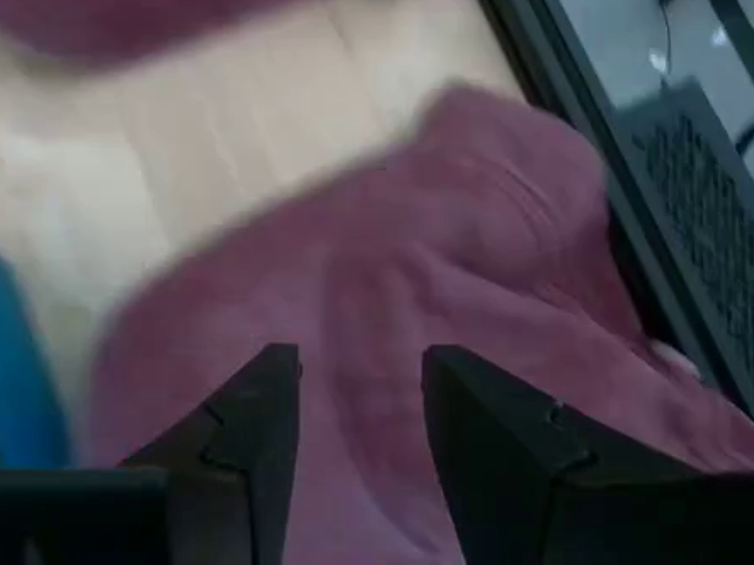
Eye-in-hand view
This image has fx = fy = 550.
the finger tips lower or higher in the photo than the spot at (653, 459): Higher.
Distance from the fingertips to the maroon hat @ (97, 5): 164 mm.
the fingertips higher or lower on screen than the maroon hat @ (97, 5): Lower.
